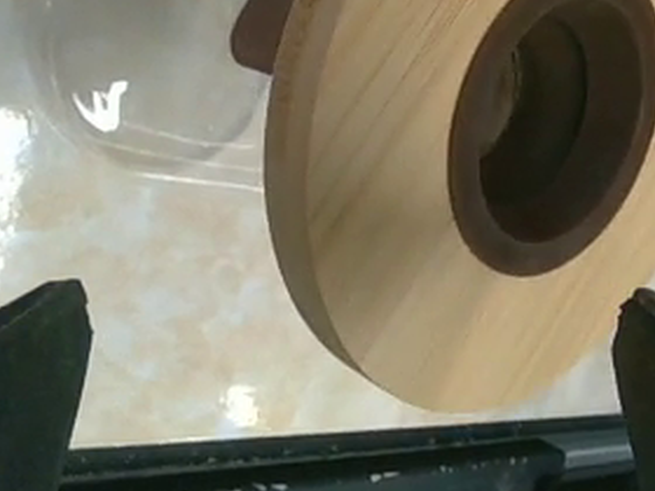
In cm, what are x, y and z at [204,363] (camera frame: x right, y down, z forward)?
(-4.3, 4.1, 32.8)

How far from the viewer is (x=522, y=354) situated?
0.609 ft

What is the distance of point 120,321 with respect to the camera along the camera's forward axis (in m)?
0.300

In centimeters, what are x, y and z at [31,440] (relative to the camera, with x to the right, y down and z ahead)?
(-4.0, 2.7, 12.7)

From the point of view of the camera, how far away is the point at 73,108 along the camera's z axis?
265 mm

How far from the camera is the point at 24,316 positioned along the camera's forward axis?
0.415 ft

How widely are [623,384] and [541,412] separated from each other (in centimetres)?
35.4

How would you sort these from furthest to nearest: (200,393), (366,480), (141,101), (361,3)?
(366,480) → (200,393) → (141,101) → (361,3)

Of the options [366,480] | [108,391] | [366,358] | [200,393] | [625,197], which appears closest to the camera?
[366,358]

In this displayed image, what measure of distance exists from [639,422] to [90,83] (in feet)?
0.617

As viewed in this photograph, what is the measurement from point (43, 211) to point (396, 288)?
5.86 inches

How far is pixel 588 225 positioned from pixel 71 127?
15.4 cm

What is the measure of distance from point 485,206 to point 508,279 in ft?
0.061

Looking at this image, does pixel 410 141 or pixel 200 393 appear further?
pixel 200 393

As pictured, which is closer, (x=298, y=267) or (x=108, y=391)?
(x=298, y=267)

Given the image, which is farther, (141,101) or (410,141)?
(141,101)

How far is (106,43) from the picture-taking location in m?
0.264

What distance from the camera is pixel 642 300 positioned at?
0.445 ft

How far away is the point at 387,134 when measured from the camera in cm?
14.3

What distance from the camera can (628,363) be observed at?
0.462 feet

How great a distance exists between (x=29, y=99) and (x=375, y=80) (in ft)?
0.490

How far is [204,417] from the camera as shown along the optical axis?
1.102ft

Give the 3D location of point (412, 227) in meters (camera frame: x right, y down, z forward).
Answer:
(0.014, -0.003, 0.154)
